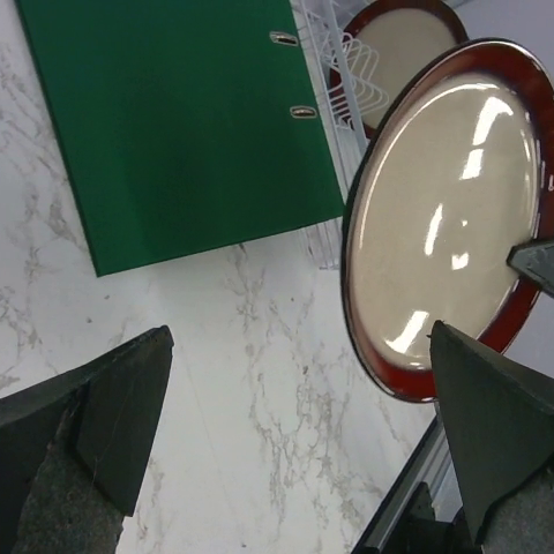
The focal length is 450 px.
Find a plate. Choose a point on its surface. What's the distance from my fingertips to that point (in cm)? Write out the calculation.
Where the fingertips would meet: at (297, 335), depth ≈ 14.9 cm
Plate: at (459, 181), depth ≈ 27.1 cm
Ahead = object depth - fingertip depth = 27.1 - 14.9 = 12.2 cm
Right of the fingertips ≈ 9.6 cm
Down from the fingertips ≈ -7.7 cm
Straight-line distance = √(ahead² + right² + down²) = √(12.2² + 9.6² + (-7.7)²) = 17.3 cm
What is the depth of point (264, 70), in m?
0.454
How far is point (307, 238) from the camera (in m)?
0.577
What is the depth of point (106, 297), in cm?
33.6
